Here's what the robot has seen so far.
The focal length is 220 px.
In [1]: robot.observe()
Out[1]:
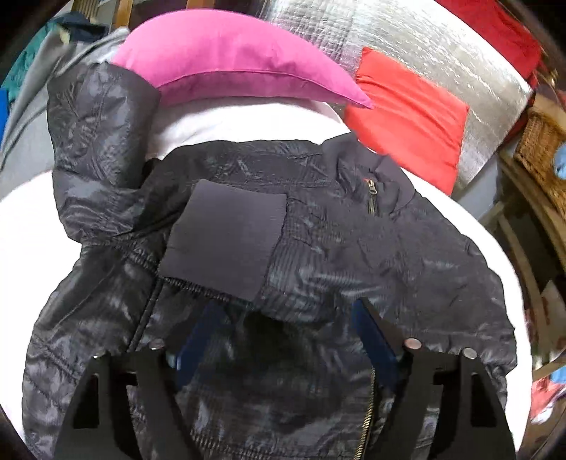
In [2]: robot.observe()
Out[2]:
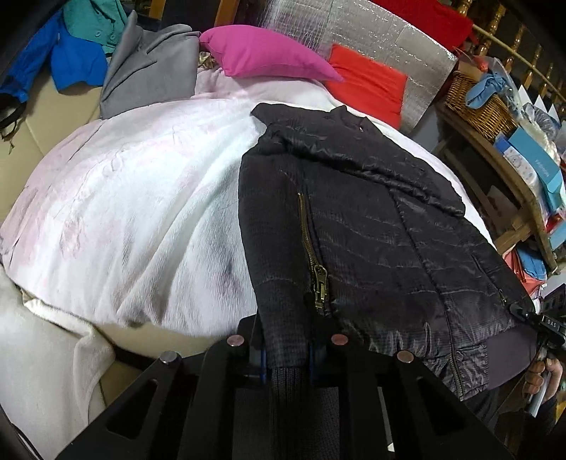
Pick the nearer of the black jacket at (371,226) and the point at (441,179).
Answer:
black jacket at (371,226)
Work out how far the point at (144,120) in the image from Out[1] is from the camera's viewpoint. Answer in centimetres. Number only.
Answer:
14.7
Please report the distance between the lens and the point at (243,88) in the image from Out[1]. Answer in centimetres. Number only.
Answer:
21.7
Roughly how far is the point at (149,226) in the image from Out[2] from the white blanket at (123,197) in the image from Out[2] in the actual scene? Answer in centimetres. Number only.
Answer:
6.8
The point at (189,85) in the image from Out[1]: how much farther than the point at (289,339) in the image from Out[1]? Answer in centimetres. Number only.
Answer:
3.0
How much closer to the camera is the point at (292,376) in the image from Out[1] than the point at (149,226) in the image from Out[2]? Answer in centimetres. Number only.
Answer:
7.9
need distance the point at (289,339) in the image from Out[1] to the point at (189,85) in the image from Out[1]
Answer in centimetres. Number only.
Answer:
26.0
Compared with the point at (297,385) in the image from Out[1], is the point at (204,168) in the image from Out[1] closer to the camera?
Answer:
nope
